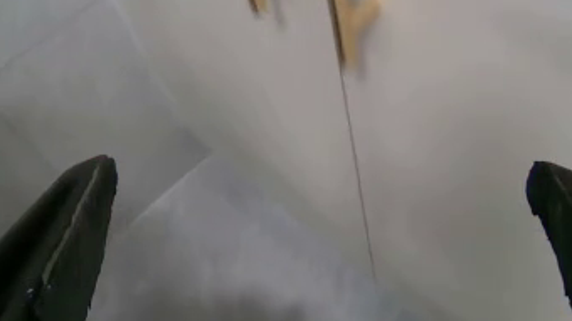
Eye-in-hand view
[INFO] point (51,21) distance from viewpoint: 681 mm.
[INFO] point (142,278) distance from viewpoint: 919 mm.
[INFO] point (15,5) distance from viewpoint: 647 mm.
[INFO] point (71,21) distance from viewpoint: 698 mm.
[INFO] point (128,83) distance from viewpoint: 805 mm.
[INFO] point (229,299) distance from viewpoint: 856 mm.
